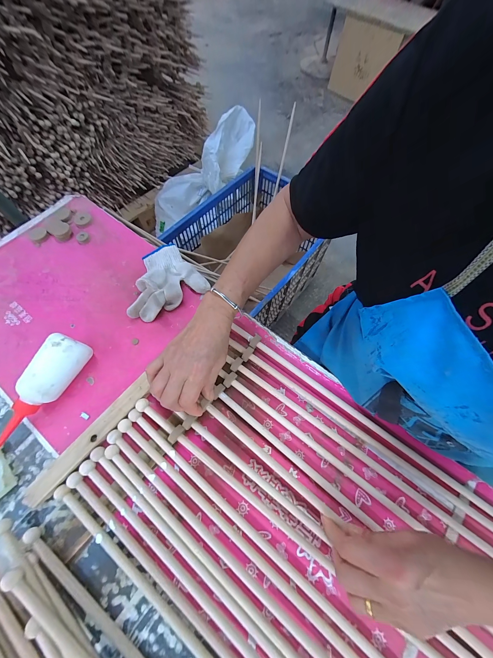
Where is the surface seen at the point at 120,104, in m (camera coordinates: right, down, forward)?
(-0.555, -0.990, 1.017)

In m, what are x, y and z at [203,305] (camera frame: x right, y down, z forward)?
(-0.061, -0.034, 0.327)

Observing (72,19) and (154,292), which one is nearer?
(154,292)

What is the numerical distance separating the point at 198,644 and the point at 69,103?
1501mm

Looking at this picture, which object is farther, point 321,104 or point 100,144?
point 321,104

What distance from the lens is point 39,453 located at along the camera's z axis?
33.5 centimetres

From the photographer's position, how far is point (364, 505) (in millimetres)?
317

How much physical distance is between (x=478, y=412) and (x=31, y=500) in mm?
498

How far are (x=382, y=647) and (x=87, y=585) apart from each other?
351 millimetres

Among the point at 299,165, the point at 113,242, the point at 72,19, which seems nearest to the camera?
the point at 113,242

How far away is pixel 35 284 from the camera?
446mm

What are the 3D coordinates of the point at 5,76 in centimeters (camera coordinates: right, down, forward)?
(-78.3, -82.1, 74.9)

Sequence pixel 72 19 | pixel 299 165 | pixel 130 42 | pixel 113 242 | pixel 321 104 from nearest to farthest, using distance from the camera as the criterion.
pixel 113 242 → pixel 72 19 → pixel 130 42 → pixel 299 165 → pixel 321 104

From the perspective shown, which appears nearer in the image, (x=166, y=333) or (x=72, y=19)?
(x=166, y=333)

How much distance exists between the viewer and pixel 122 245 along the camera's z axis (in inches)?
19.19

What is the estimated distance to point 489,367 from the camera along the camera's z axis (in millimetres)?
159

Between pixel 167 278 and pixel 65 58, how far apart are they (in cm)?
107.7

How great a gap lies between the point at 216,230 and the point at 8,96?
2.586 feet

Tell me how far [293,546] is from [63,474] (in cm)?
32.0

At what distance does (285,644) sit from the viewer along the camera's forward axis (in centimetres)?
26.2

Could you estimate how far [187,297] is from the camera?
0.44 meters

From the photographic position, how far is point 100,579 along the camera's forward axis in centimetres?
28.3

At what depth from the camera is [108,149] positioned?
107.2cm
